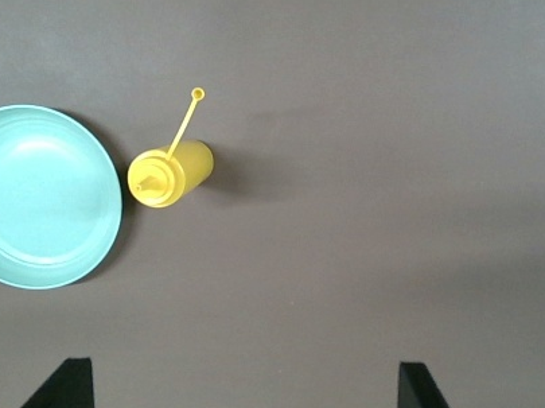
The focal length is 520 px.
the mustard bottle @ [168, 173] left/right of gripper: left
gripper advance to level with the mustard bottle @ [168, 173]: 257 mm
